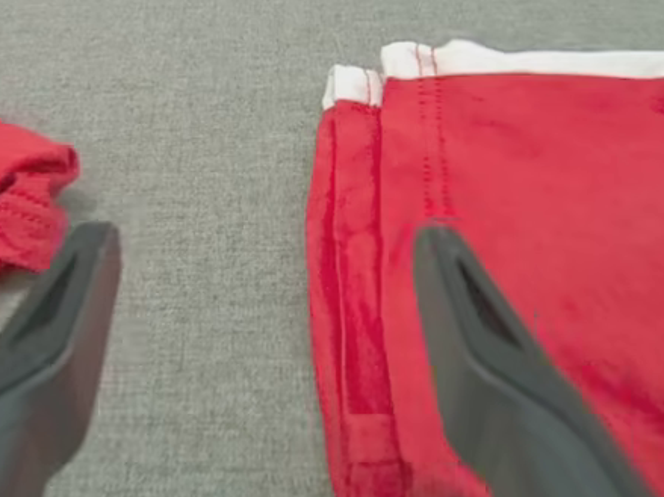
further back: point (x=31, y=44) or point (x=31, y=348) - point (x=31, y=44)
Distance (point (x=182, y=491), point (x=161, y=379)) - 0.03m
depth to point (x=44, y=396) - 0.08m
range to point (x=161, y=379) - 0.17m
